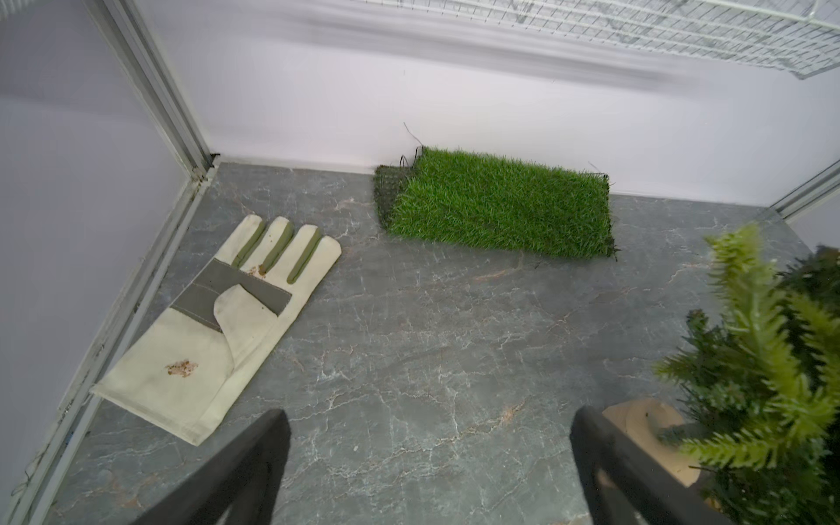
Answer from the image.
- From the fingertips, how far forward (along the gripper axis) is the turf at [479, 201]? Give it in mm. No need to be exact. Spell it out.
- three hundred seventy-eight millimetres
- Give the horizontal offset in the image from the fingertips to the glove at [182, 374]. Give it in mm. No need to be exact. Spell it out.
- left: two hundred fifty-three millimetres
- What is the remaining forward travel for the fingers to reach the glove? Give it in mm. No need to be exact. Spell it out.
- one hundred sixty-two millimetres
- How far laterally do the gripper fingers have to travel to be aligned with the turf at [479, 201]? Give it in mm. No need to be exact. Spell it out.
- right: eighty-six millimetres
